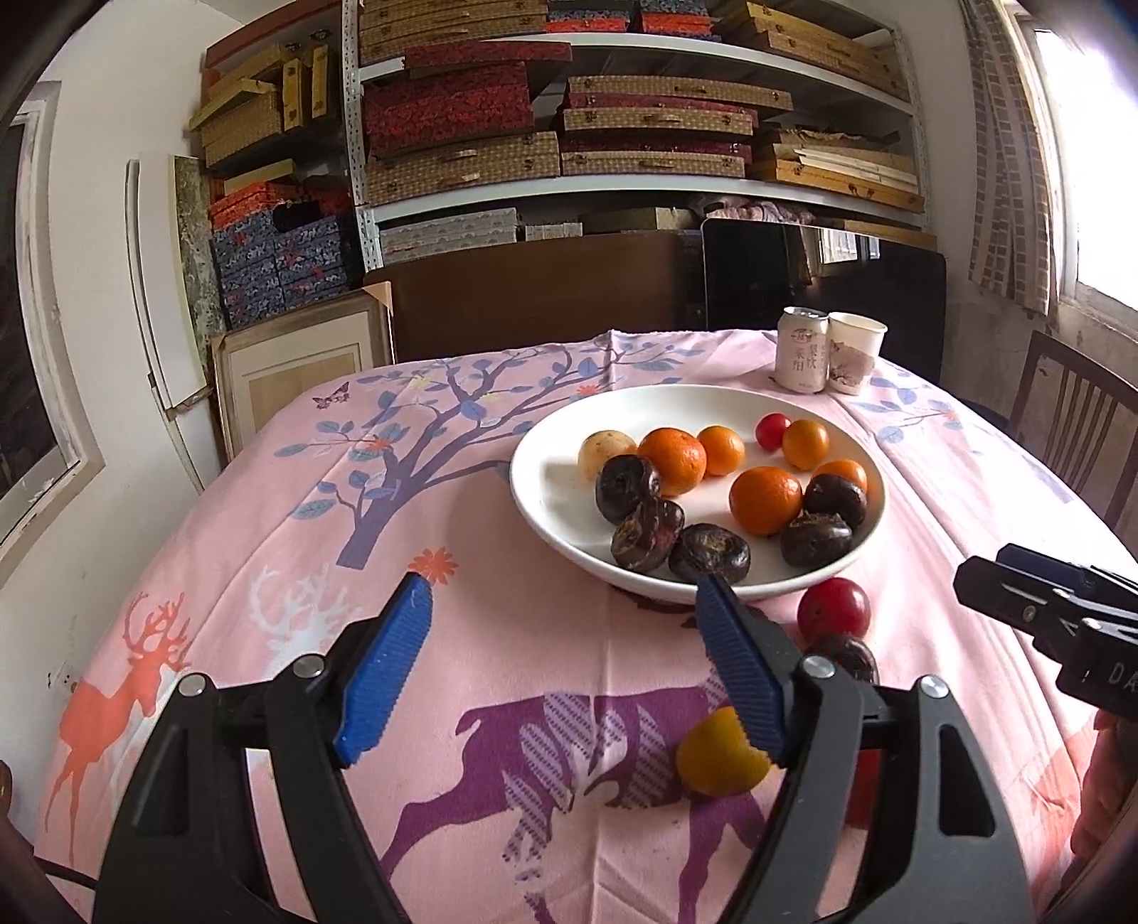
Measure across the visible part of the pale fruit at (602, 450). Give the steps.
True span ≈ 4.0 cm
Opposite edges: (578, 468), (626, 434)
Apparent span = √((626 - 578)² + (468 - 434)²) = 59 px
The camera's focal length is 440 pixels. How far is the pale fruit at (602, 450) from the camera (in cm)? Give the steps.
Depth = focal length · true span / apparent span = 440 · 4.0 / 59 = 29.8 cm
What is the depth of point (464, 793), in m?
0.14
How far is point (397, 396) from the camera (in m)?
0.50
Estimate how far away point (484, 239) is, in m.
1.09
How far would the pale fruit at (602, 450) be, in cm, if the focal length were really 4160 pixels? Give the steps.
Depth = focal length · true span / apparent span = 4160 · 4.0 / 59 = 282.0 cm
